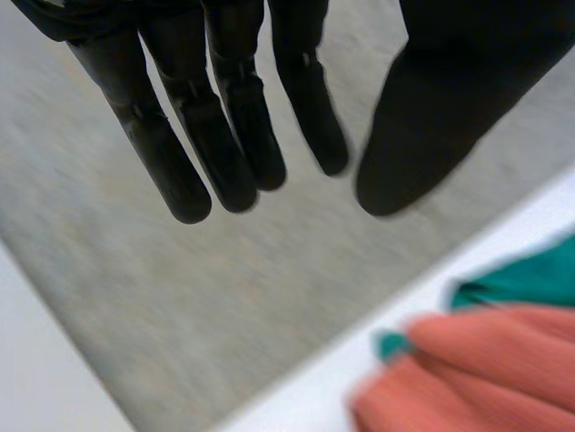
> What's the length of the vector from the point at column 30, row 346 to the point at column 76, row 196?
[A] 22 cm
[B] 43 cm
A
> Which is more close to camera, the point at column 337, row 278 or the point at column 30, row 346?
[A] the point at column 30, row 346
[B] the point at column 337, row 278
A
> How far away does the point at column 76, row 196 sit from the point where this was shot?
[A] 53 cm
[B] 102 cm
A
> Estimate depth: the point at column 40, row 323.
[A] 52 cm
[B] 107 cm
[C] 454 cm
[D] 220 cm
A
